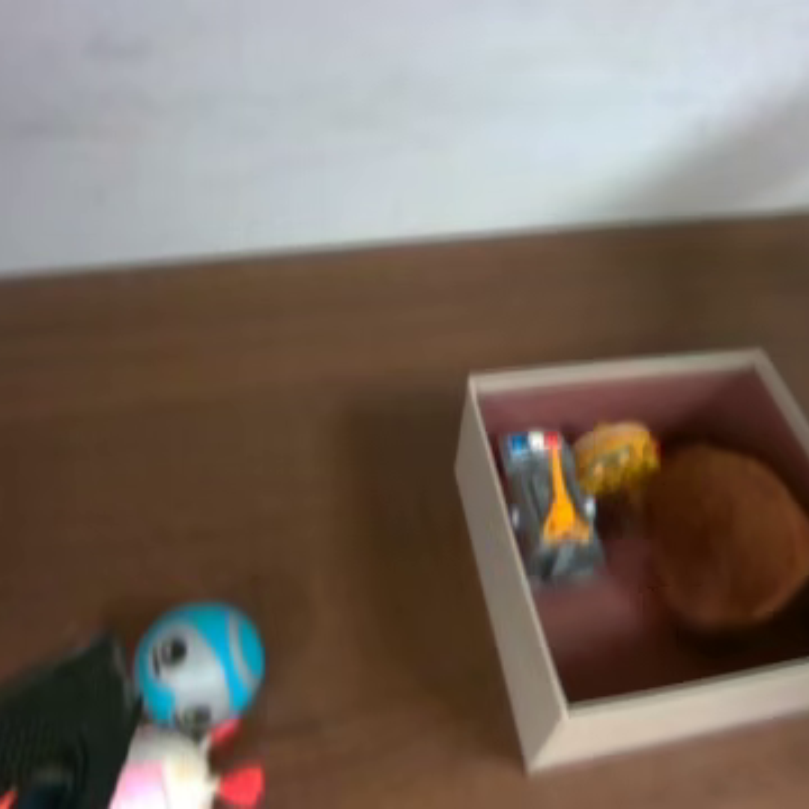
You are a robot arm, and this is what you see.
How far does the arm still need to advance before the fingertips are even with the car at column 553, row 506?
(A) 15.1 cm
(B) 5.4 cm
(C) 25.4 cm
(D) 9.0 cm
C
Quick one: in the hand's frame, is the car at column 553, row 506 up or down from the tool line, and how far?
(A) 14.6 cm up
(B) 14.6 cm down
B
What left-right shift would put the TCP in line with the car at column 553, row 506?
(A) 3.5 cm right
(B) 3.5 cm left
A
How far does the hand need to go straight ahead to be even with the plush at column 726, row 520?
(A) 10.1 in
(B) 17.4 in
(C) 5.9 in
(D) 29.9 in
A
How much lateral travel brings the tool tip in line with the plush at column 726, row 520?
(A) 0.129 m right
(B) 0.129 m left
A
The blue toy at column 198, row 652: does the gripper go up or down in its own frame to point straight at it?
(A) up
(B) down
B
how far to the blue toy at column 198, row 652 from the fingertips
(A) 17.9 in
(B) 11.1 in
B
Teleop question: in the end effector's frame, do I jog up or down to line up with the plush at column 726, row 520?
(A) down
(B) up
A
